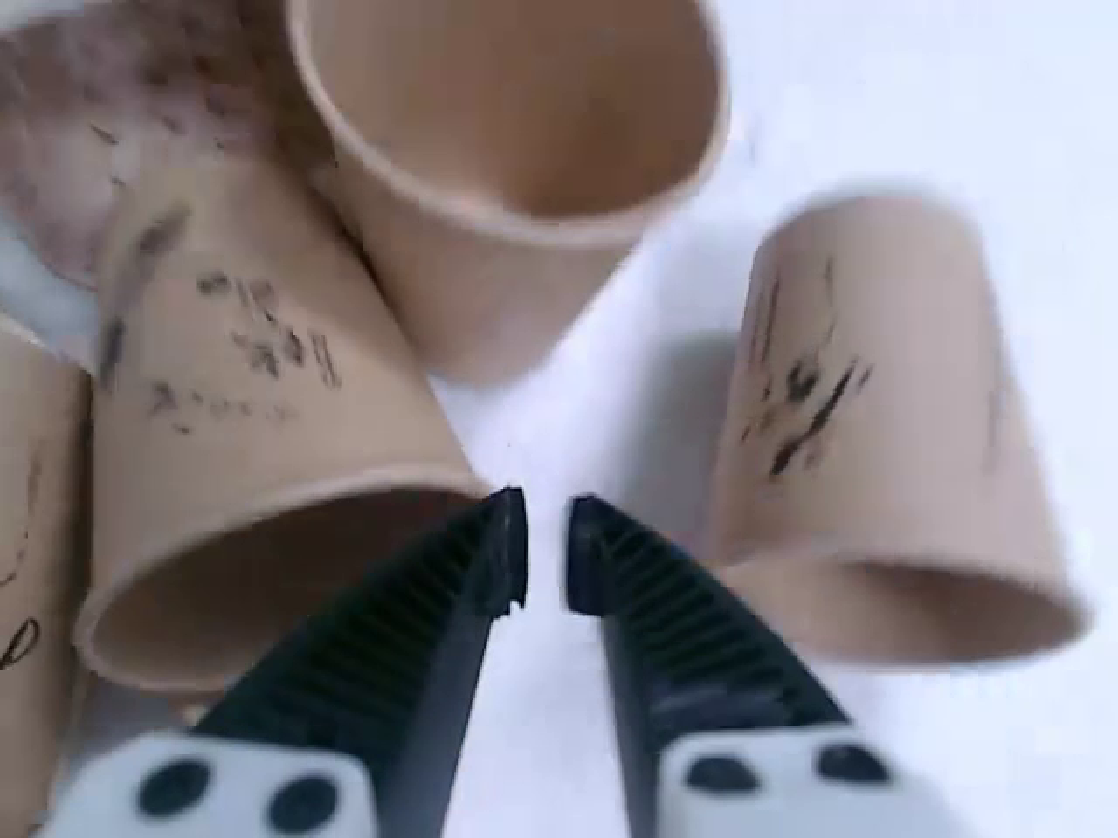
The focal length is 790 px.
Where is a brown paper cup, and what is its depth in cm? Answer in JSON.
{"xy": [883, 522], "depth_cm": 14.3}
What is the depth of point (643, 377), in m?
0.22
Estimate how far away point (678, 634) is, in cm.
9.7
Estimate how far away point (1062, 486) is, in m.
0.21
